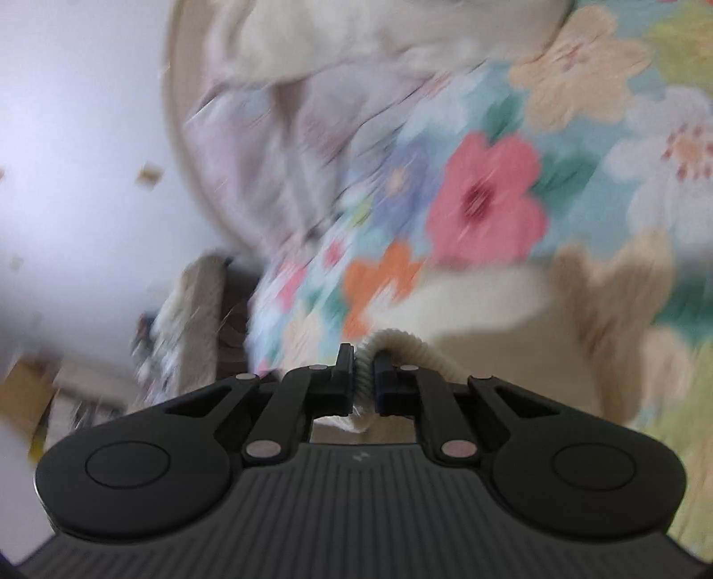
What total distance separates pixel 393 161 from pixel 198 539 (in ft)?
1.54

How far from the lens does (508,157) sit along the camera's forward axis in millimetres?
279

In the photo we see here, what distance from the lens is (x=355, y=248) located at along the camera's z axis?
18.56 inches

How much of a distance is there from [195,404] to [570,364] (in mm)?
219

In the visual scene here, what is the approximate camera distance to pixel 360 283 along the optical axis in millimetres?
439

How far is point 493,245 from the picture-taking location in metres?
0.28

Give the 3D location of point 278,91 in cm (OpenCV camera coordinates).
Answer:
(-13.2, -31.3, 44.1)

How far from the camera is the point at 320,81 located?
0.41m

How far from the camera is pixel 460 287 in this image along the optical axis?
294 mm

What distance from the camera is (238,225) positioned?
1.863 ft

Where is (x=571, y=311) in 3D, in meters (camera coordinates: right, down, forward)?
(0.148, 0.014, 0.202)

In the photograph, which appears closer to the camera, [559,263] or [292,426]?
[292,426]

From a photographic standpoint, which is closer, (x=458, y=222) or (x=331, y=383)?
(x=331, y=383)

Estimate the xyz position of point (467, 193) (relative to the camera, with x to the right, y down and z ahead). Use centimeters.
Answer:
(10.7, -10.0, 31.7)

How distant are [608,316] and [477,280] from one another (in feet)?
0.41

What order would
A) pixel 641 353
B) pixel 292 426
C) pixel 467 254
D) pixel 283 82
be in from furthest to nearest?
pixel 283 82
pixel 467 254
pixel 641 353
pixel 292 426

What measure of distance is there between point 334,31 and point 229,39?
0.23 meters

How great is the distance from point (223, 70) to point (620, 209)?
22.23 inches

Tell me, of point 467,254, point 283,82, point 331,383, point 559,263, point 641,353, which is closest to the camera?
point 331,383

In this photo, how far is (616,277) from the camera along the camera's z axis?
17.7cm

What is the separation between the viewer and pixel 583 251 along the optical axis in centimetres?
20.3

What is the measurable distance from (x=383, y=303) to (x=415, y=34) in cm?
29.8
